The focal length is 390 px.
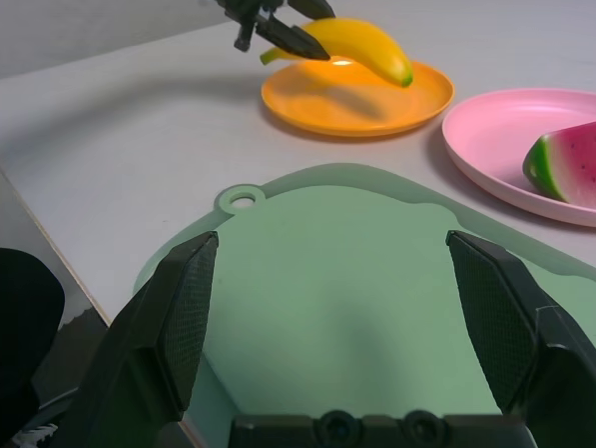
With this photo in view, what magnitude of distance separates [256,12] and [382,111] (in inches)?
5.86

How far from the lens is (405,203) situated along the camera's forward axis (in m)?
0.280

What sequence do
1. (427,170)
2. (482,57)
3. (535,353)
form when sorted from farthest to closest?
(482,57) > (427,170) > (535,353)

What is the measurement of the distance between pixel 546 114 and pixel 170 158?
344 mm

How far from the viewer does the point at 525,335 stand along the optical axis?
82 millimetres

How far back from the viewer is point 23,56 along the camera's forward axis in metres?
0.651

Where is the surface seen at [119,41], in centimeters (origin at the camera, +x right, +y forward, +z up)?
(-32.8, 71.5, 33.5)

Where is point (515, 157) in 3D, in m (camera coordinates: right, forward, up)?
(0.174, 0.311, 0.053)

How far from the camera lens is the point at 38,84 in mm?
496

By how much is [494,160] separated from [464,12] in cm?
46.7

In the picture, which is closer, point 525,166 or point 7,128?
point 525,166

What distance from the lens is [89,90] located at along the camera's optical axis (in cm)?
47.2

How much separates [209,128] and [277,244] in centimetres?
18.6

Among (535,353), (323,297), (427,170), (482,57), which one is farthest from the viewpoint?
(482,57)

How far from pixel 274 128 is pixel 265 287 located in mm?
202

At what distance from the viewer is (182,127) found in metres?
0.389

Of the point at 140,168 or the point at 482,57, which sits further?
the point at 482,57

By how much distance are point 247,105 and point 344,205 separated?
7.94 inches

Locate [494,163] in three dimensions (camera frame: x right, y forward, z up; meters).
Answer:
(0.156, 0.308, 0.048)

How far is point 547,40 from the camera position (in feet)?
1.734

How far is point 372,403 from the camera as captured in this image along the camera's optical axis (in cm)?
16.9

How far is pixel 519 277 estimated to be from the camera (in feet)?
0.307

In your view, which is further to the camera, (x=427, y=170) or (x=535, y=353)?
(x=427, y=170)
